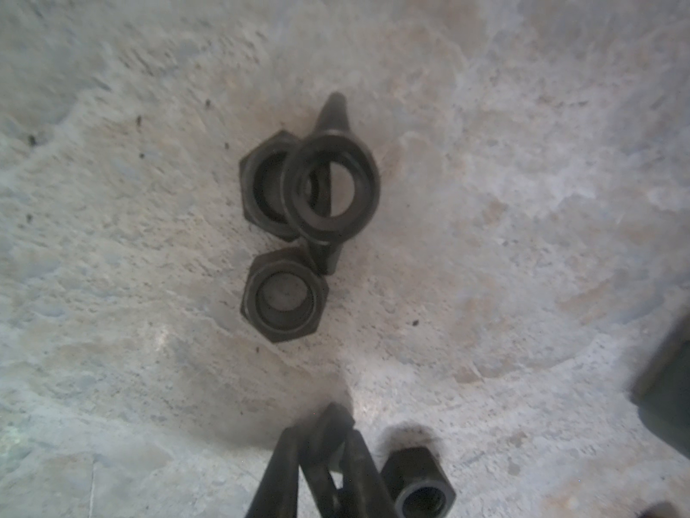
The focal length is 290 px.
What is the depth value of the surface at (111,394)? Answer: Approx. 0.078 m
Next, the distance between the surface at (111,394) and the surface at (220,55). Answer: Approx. 0.092 m
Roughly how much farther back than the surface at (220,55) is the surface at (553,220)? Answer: Approx. 0.024 m
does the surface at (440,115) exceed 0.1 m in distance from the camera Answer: Nope
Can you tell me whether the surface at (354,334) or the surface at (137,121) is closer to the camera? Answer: The surface at (137,121)
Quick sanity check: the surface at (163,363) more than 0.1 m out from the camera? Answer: Nope
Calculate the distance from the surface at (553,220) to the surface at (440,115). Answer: Approx. 0.045 m
